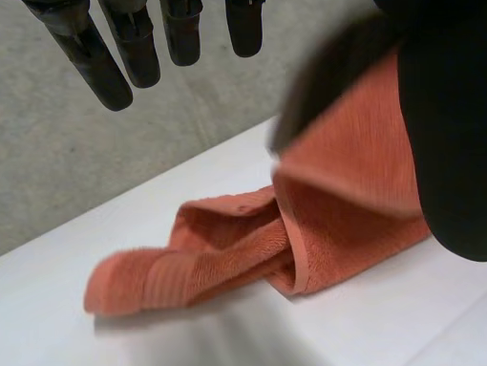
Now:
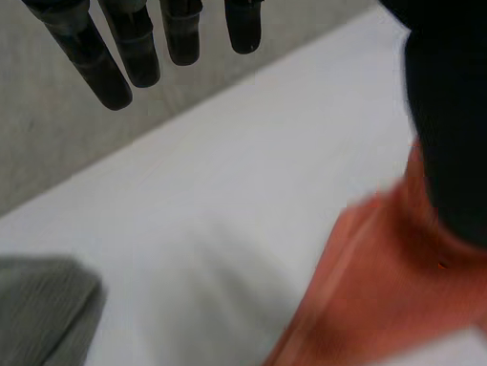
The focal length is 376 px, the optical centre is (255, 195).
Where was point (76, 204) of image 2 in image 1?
[110, 225]
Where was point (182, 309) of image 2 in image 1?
[218, 322]
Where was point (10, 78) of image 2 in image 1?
[57, 105]
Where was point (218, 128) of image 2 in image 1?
[250, 156]
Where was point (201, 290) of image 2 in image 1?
[237, 305]
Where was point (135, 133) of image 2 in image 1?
[168, 161]
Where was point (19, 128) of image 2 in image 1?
[61, 152]
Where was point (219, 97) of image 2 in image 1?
[250, 129]
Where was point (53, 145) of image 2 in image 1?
[91, 170]
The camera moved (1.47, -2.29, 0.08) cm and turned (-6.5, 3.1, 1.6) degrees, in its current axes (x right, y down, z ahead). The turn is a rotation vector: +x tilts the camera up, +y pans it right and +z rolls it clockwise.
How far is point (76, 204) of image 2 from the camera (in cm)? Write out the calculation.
Match in image 1: (110, 225)
Lens distortion: small
Corrected for the turn = (110, 225) rotated by (6.5, -3.1, -1.6) degrees = (87, 187)
Parallax in y = 187 - 204 = -17 px
Pixels from centre = 187 - 195 = -8 px
Depth = (focal length × move down - pixels from centre × move ahead) / parallax = (376 × (-2.29) - (-8) × 0.08) / (-17) = (-861.04 - (-0.64)) / (-17) = -860.4 / (-17) = 50.6 cm
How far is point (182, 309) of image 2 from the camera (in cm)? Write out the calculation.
Match in image 1: (218, 322)
Lens distortion: small
Corrected for the turn = (218, 322) rotated by (6.5, -3.1, -1.6) degrees = (202, 278)
Parallax in y = 278 - 309 = -31 px
Pixels from centre = 278 - 195 = 83 px
Depth = (focal length × move down - pixels from centre × move ahead) / parallax = (376 × (-2.29) - 83 × 0.08) / (-31) = (-861.04 - 6.64) / (-31) = -867.68 / (-31) = 28.0 cm
